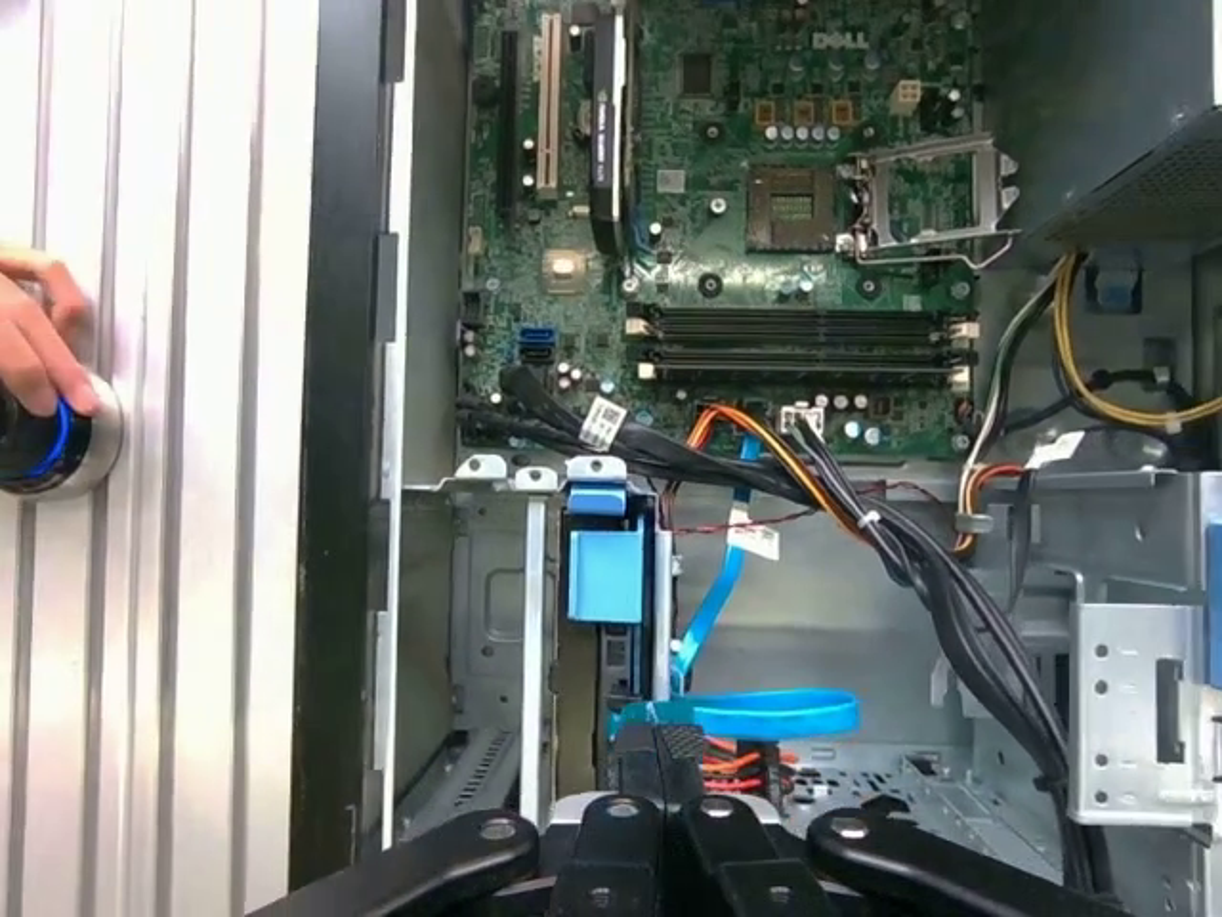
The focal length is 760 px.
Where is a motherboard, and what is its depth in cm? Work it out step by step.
Location: (722, 191)
Endpoints: (467, 212), (971, 231)
Apparent size = sqrt((971 - 467)^2 + (231 - 212)^2) = 504 px
True size ≈ 23.5 cm
Depth = focal length * true size / apparent size = 760 * 23.5 / 504 = 35.4 cm
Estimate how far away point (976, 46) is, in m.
0.361
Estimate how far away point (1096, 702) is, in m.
0.207
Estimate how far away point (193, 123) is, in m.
0.401
